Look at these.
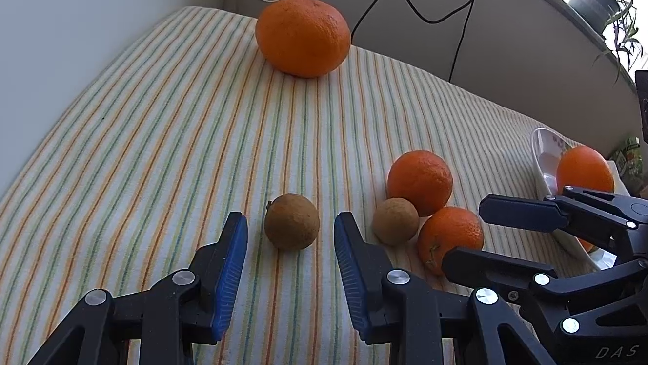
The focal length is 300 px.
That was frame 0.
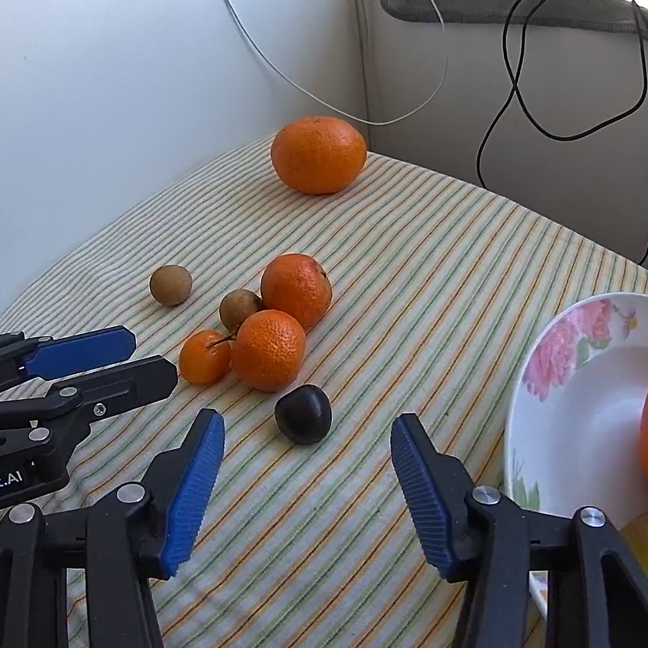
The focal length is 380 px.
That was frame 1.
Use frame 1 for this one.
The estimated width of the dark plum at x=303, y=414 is 2.4 cm.
